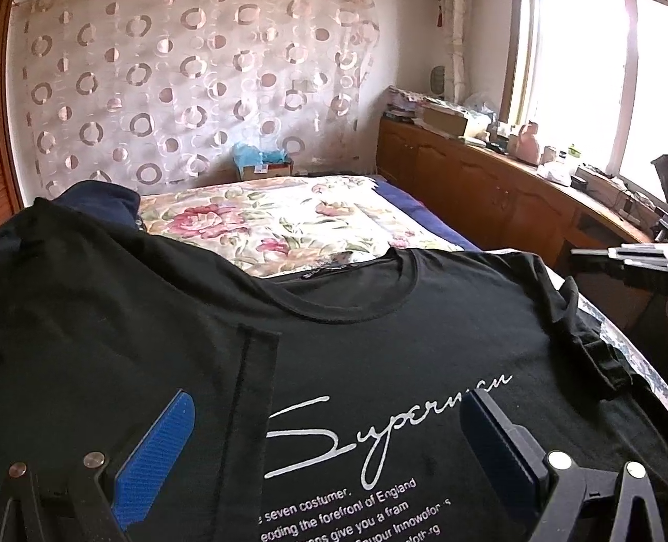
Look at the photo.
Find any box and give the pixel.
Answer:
(264, 161)
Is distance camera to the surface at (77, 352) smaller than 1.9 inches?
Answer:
nope
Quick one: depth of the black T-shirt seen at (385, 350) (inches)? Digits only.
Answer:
9.1
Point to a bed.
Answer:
(313, 216)
